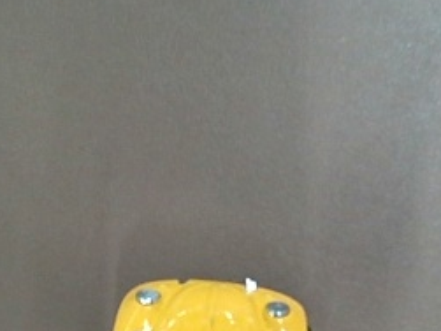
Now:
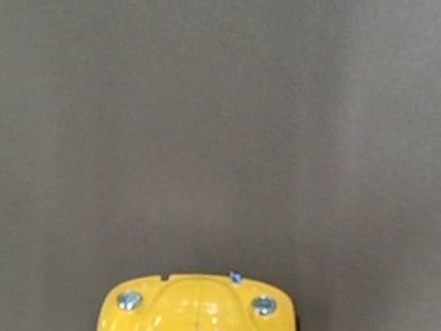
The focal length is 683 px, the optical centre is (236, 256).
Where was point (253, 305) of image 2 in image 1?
moved
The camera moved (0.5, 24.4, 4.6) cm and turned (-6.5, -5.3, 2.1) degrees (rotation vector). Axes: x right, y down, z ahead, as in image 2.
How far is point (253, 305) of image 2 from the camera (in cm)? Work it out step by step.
Match in image 1: it moved, so can't triangulate
Depth ≈ 14.5 cm
